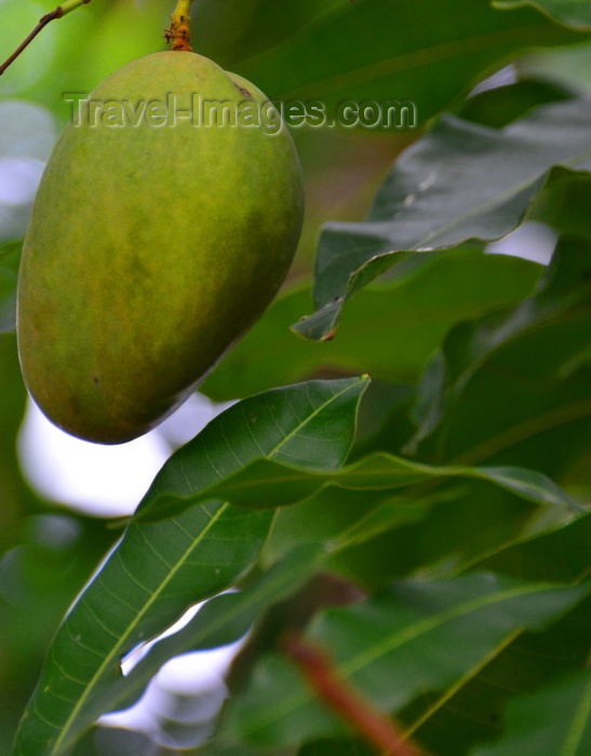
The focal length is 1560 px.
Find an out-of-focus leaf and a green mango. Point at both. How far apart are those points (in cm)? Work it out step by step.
Out-of-focus leaf: at (353, 476), depth ≈ 46.9 cm
Green mango: at (153, 243), depth ≈ 46.7 cm
Gap in the image plane ≈ 9.2 cm
Depth gap = 46.9 - 46.7 = 0.2 cm
Total distance = √(gap in the image plane² + depth gap²) = √(9.2² + 0.2²) = 9.2 cm
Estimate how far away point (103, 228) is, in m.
0.470
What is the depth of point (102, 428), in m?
0.496
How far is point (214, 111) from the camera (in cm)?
48.6
